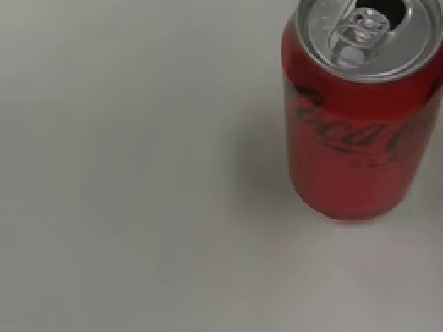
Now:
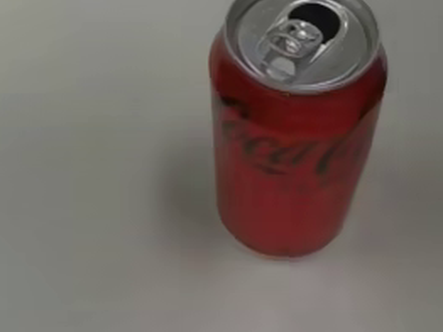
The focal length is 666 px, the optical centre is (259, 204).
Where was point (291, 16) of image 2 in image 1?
[358, 4]
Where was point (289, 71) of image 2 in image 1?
[358, 61]
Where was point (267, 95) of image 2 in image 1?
[339, 86]
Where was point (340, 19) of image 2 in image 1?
[405, 5]
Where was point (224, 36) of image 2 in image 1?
[295, 28]
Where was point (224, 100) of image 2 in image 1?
[296, 88]
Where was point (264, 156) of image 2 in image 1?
[336, 138]
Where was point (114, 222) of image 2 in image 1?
[191, 195]
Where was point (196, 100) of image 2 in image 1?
[260, 71]
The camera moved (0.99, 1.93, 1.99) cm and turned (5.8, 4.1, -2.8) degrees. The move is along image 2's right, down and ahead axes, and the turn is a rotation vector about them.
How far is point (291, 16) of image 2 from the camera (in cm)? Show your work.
Match in image 1: (358, 4)
Lens distortion: small
Corrected for the turn = (358, 4) rotated by (-5.8, -4.1, 2.8) degrees = (316, 81)
Shift in y = 81 − 16 = 65 px
Pixels from centre = 81 − 204 = -123 px
Depth = (focal length × move down − pixels from centre × move ahead) / shift = (666 × 1.93 − (-123) × 1.99) / 65 = (1285.38 − (-244.77)) / 65 = 1530.15 / 65 = 23.5 cm
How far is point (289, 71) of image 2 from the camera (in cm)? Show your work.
Match in image 1: (358, 61)
Lens distortion: small
Corrected for the turn = (358, 61) rotated by (-5.8, -4.1, 2.8) degrees = (314, 135)
Shift in y = 135 − 71 = 64 px
Pixels from centre = 135 − 204 = -69 px
Depth = (focal length × move down − pixels from centre × move ahead) / shift = (666 × 1.93 − (-69) × 1.99) / 64 = (1285.38 − (-137.31)) / 64 = 1422.69 / 64 = 22.2 cm
